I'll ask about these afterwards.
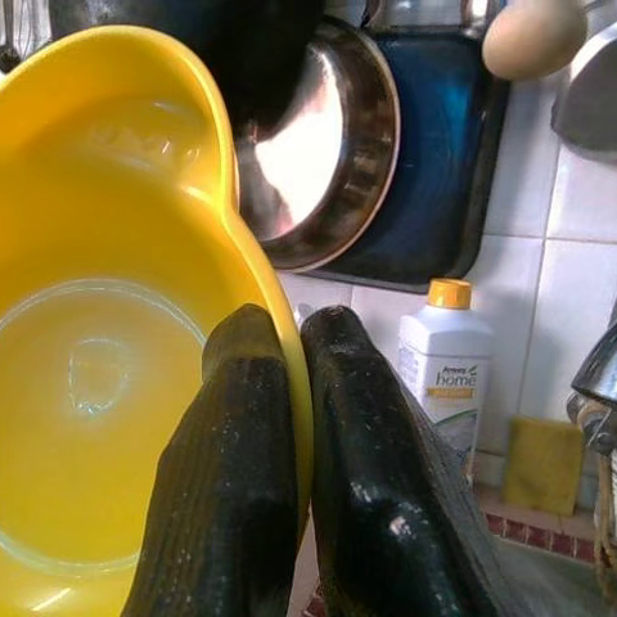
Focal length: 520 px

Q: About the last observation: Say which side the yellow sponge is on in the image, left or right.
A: right
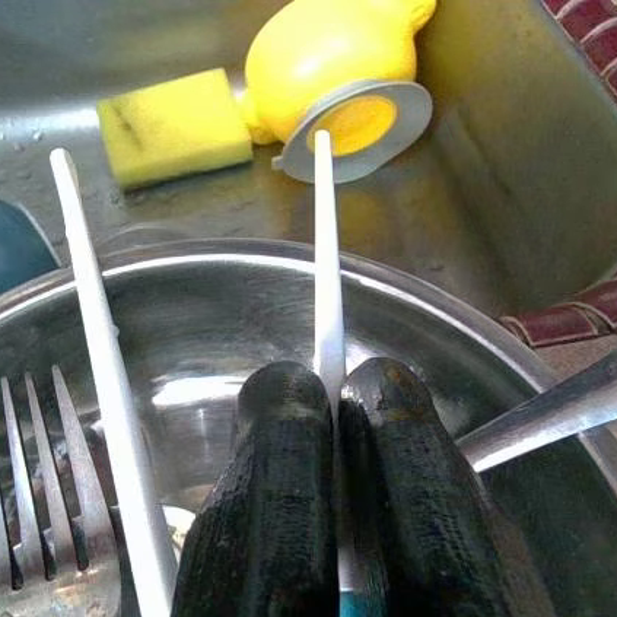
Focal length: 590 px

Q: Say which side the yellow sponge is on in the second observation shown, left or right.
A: left
